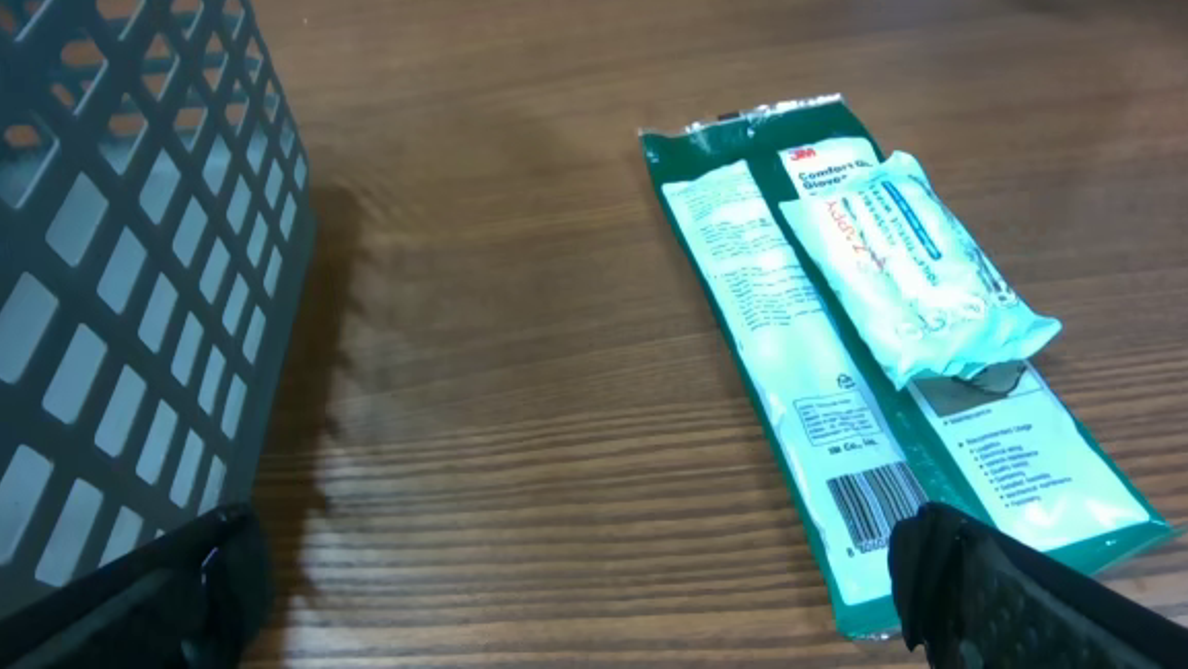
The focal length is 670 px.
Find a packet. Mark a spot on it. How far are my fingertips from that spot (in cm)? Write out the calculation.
Where the fingertips would meet: pixel (584, 536), depth ≈ 9.5 cm
Packet: pixel (939, 311), depth ≈ 29.5 cm
Ahead = object depth - fingertip depth = 29.5 - 9.5 = 20.0 cm
Right of the fingertips ≈ 15.6 cm
Down from the fingertips ≈ -2.8 cm
Distance = √(ahead² + right² + down²) = √(20.0² + 15.6² + (-2.8)²) = 25.5 cm
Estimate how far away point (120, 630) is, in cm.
6.7
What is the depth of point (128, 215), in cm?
20.5
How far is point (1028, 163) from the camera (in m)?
0.396
